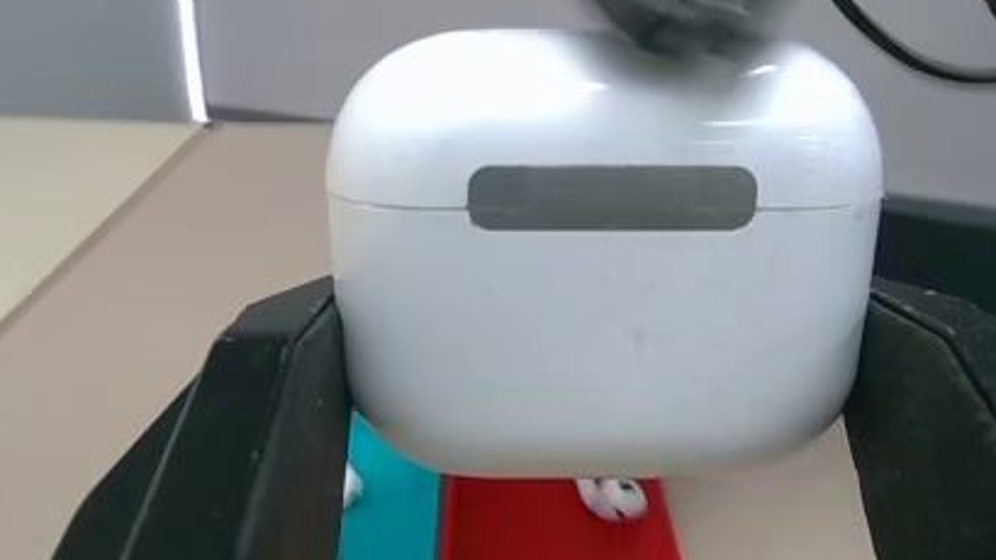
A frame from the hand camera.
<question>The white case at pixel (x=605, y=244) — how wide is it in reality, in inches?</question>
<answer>1.9 inches</answer>
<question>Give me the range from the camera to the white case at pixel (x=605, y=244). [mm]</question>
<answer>83 millimeters</answer>
